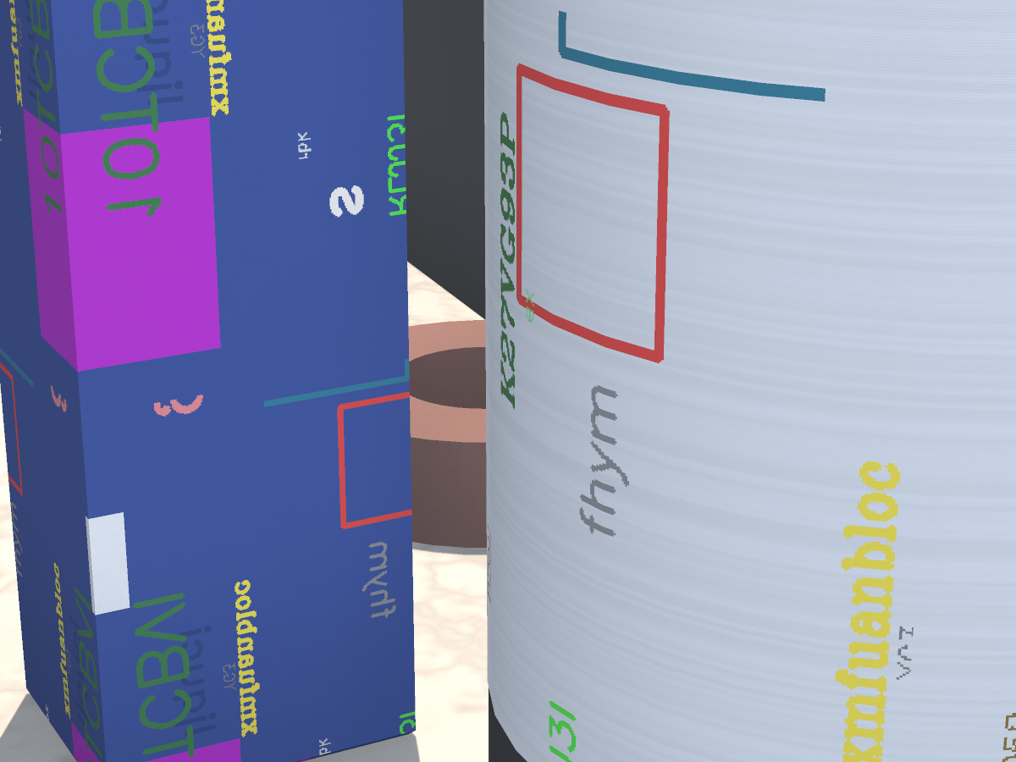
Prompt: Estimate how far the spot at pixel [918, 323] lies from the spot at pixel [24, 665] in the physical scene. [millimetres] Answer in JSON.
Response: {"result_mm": 189}

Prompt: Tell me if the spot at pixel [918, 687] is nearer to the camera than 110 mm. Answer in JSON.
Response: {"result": false}

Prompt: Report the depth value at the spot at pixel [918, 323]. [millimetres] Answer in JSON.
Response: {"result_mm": 184}

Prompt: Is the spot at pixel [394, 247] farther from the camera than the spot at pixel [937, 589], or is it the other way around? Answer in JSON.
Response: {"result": "spot at pixel [394, 247]"}

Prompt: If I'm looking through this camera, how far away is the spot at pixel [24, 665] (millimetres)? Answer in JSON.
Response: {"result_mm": 333}

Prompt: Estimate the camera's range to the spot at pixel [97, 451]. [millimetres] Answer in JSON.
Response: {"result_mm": 276}

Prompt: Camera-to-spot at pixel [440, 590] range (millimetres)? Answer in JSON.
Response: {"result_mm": 357}

